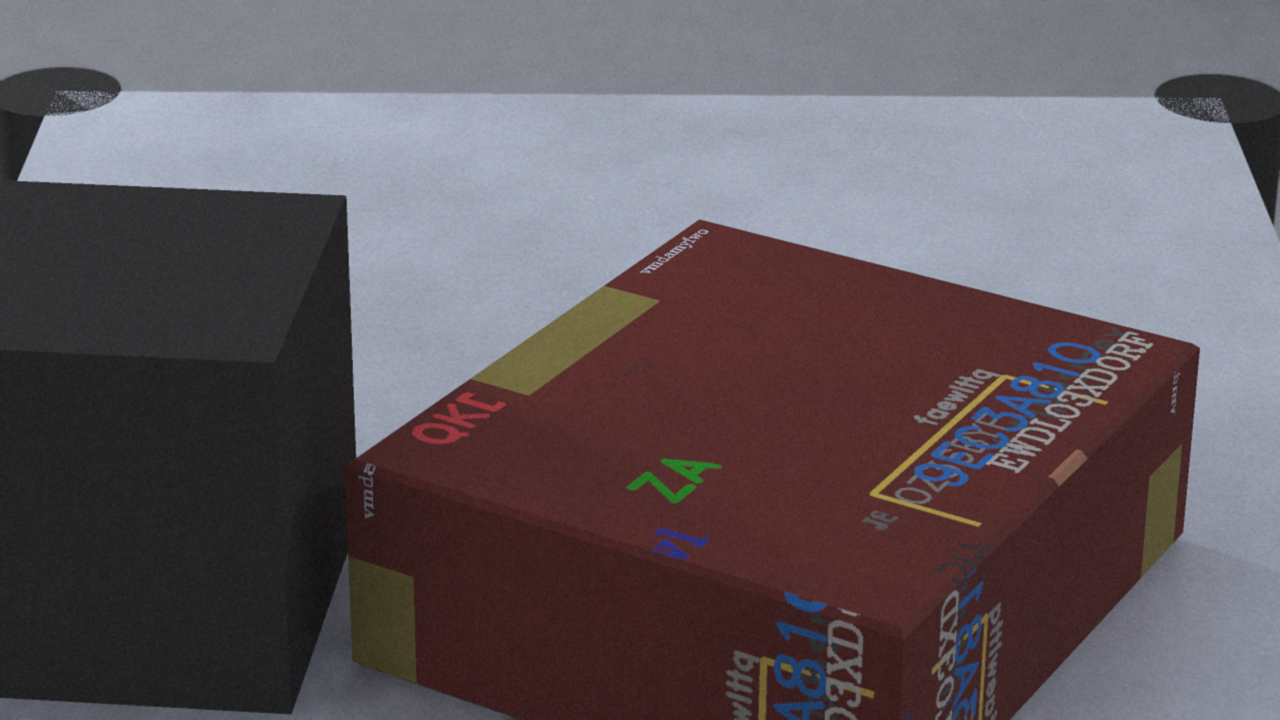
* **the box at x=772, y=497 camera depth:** 0.370m
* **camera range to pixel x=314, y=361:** 0.384m
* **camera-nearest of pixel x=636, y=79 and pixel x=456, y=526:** pixel x=456, y=526
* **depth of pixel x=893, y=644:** 0.346m
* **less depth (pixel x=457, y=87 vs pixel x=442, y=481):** pixel x=442, y=481
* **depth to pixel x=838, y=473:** 0.375m
